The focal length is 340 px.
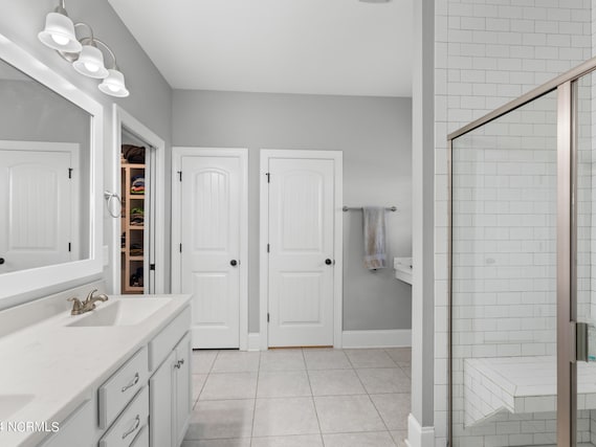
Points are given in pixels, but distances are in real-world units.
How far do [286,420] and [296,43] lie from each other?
2657 millimetres

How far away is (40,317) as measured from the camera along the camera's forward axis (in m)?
1.46

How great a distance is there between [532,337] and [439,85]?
1316 millimetres

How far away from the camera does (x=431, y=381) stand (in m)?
1.84

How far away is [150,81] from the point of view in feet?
9.28

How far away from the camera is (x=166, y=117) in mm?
3262

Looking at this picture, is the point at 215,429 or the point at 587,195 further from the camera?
the point at 215,429

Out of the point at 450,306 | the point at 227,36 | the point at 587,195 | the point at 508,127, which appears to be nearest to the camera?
the point at 587,195

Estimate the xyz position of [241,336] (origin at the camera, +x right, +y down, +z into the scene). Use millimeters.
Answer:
(-575, 1153, 3493)

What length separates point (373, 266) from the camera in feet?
11.4

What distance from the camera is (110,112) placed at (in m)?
2.15

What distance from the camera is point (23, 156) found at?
141cm

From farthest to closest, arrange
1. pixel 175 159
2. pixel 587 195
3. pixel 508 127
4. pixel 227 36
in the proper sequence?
pixel 175 159, pixel 227 36, pixel 508 127, pixel 587 195

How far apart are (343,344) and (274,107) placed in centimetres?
256

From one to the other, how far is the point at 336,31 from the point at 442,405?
8.12 ft

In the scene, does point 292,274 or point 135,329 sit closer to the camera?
point 135,329

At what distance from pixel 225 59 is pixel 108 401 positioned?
2631mm

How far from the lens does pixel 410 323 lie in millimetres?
3631

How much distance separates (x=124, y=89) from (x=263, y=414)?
2.18m

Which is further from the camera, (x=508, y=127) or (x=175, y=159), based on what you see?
(x=175, y=159)

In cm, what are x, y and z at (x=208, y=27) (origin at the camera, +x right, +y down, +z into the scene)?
(-62, -137, 239)

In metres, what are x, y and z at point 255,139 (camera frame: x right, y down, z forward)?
(-0.44, -0.86, 3.51)

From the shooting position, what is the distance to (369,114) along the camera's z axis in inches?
142
